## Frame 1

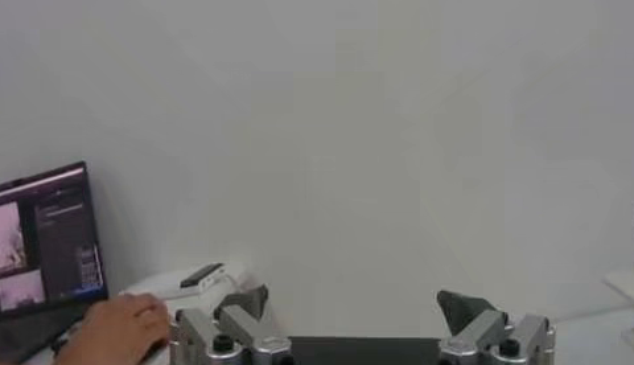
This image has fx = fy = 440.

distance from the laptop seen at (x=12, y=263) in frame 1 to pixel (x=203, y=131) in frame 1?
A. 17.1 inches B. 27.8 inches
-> A
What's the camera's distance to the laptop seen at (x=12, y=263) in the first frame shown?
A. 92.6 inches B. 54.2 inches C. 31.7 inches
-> C
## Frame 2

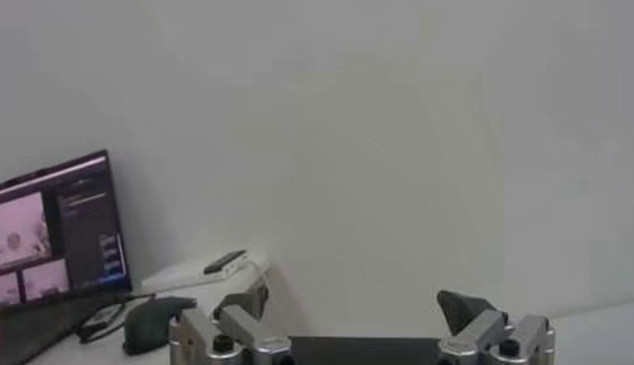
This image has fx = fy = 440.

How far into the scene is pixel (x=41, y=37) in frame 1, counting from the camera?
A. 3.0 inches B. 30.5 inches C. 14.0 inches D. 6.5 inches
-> B
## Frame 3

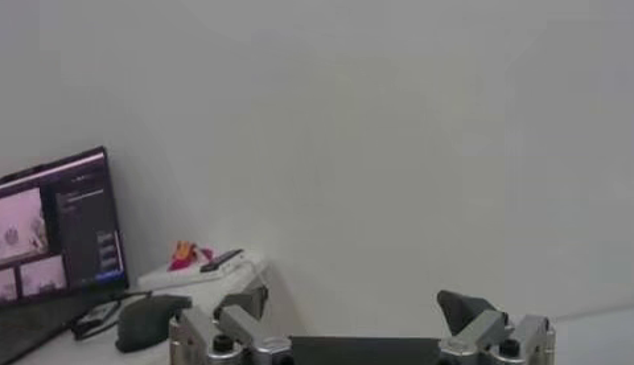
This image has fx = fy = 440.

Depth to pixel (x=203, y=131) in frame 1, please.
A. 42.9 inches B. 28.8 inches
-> B
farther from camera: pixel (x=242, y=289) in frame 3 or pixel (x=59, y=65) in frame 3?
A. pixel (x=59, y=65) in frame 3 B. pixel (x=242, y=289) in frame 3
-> A
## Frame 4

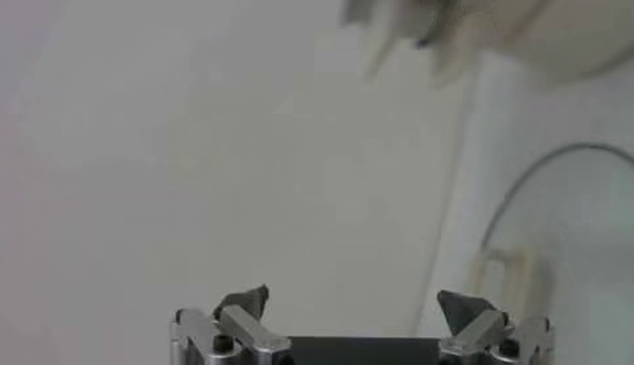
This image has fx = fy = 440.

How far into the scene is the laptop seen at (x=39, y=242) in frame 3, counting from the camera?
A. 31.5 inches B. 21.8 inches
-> A
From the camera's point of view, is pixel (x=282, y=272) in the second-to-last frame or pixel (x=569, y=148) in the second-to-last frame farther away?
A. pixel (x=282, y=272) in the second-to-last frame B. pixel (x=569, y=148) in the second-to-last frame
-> A
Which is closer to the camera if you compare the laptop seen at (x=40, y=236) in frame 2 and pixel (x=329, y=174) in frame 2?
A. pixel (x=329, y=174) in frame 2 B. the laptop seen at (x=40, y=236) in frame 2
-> A
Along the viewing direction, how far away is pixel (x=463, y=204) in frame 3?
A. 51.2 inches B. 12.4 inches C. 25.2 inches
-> C
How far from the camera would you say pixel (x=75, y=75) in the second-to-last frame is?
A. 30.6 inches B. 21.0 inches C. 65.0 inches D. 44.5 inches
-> A
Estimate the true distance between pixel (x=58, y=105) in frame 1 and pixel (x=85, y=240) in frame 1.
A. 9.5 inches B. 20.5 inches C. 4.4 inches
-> A
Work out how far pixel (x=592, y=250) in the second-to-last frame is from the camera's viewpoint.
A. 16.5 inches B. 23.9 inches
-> B
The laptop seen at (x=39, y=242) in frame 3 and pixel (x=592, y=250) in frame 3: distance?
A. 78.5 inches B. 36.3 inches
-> B
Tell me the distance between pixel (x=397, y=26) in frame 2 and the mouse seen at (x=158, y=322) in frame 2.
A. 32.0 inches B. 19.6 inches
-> B
